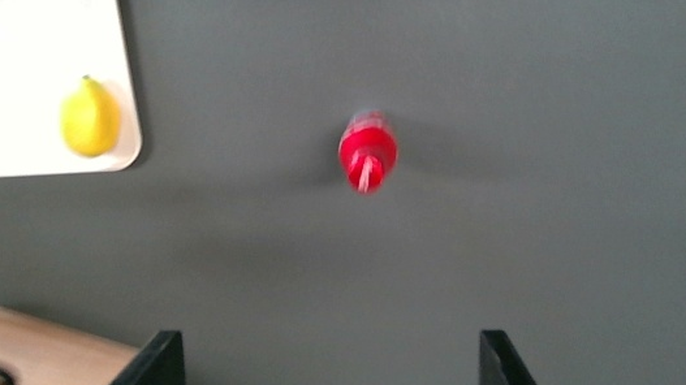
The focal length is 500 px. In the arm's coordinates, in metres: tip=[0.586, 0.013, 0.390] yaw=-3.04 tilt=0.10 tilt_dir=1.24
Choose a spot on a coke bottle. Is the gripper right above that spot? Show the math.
Coke bottle: pixel (366, 152)
Spot straight below the gripper: (359, 163)
Gap right in the image ≈ 0.005 m
Gap up in the image ≈ 0.007 m
Image right, in the arm's axes = (cos(yaw), sin(yaw)) = (cos(-3.04), sin(-3.04)) = (-0.995, -0.101)
Image up, in the arm's axes = (-sin(yaw), cos(yaw)) = (0.101, -0.995)
Move = gap right × image right + gap up × image up = 0.005 × (-0.995, -0.101) + 0.007 × (0.101, -0.995) = (-0.004, -0.007) m
Target = tip + move = (0.586, 0.013) + (-0.004, -0.007) = (0.582, 0.006) m
Distance to move = √((-0.004)² + (-0.007)²) = 0.008 m
Lined up (within 0.02 m)? 0.008 < 0.02, so yes
